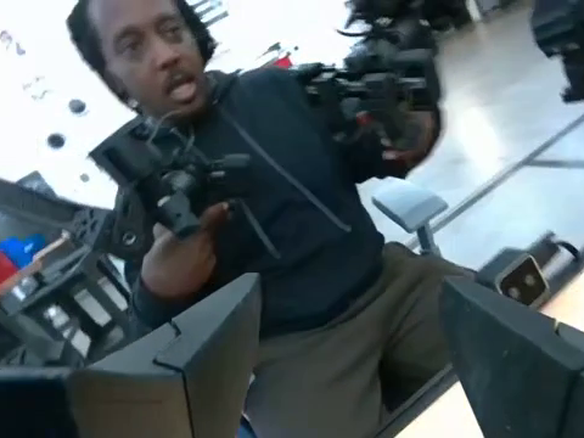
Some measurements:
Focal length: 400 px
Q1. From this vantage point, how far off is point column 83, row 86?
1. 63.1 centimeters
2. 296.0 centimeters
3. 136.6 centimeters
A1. 2.

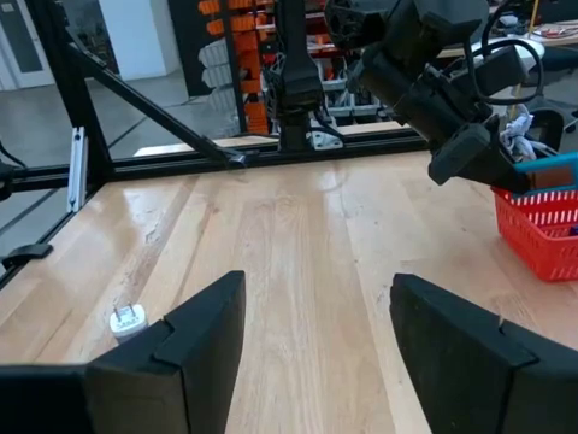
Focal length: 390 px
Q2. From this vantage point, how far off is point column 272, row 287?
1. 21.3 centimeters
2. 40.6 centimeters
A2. 2.

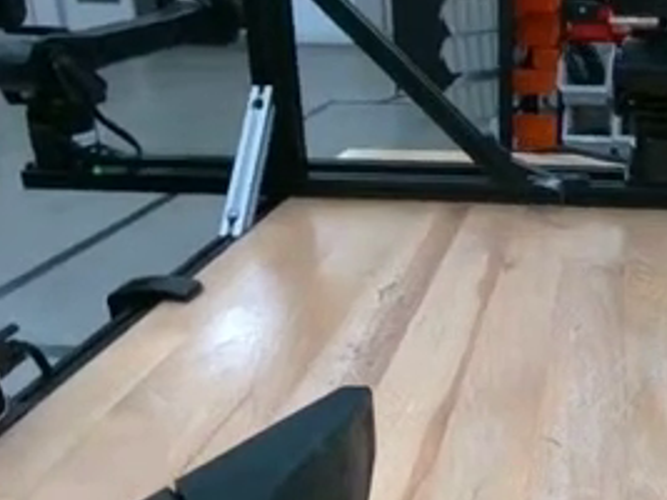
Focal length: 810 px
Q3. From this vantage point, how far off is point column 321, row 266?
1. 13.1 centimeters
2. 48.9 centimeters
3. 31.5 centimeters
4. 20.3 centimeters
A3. 2.

